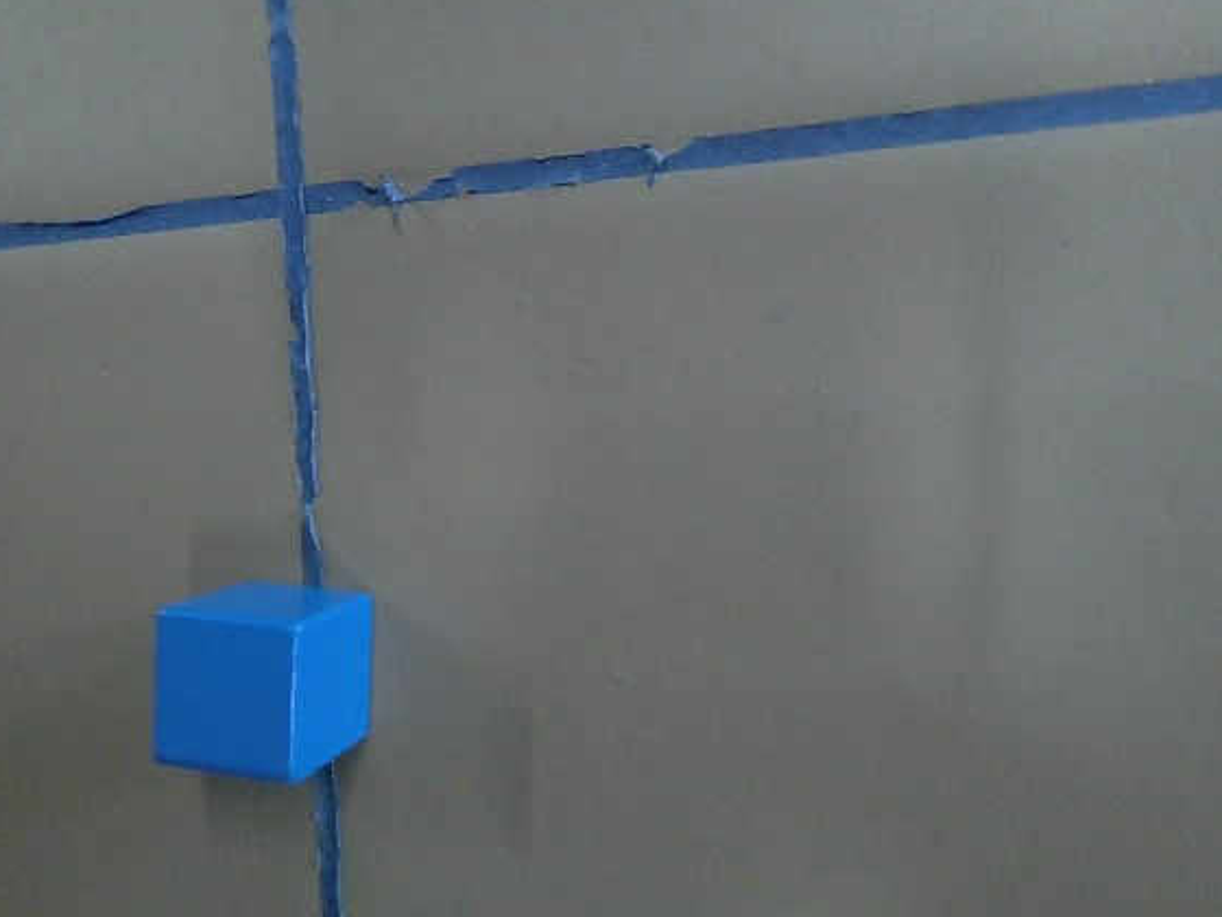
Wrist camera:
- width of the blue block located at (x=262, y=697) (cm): 6.6
